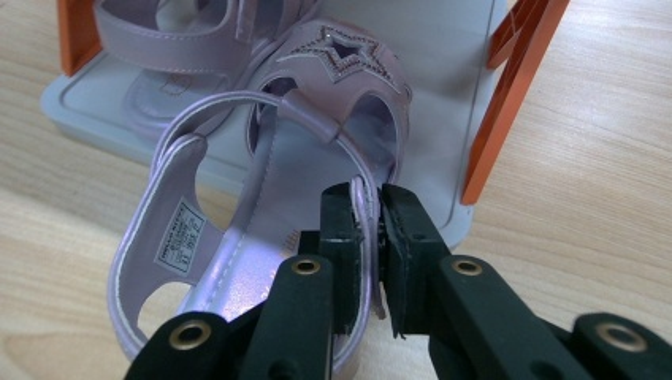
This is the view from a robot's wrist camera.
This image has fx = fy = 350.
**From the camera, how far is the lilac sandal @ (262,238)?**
12.5 centimetres

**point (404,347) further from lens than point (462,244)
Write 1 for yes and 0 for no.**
0

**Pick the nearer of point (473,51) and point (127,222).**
point (127,222)

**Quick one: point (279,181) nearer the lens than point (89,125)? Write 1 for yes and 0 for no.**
1

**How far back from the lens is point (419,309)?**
7.5 centimetres

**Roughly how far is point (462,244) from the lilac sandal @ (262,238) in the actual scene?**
9.8 centimetres

